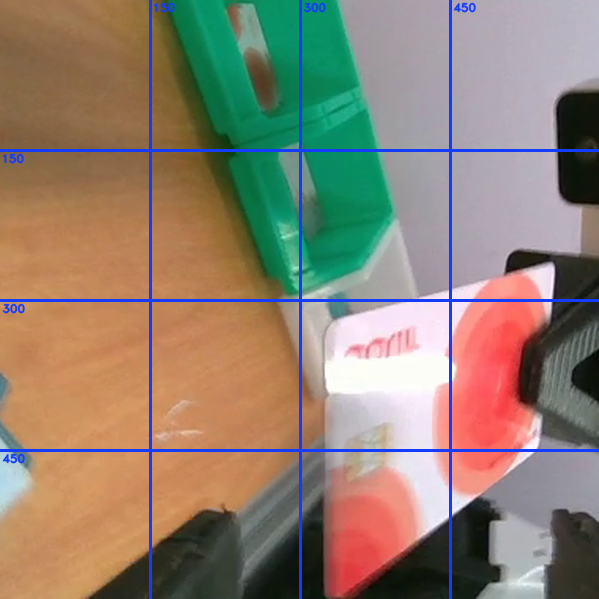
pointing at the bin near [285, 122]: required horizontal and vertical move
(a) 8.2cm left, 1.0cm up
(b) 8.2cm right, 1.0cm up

a

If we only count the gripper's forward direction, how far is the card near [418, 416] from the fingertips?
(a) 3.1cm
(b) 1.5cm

a

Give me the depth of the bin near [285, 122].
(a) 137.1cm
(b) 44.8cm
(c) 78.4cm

b

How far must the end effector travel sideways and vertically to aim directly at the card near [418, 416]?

0.5cm right, 0.3cm up

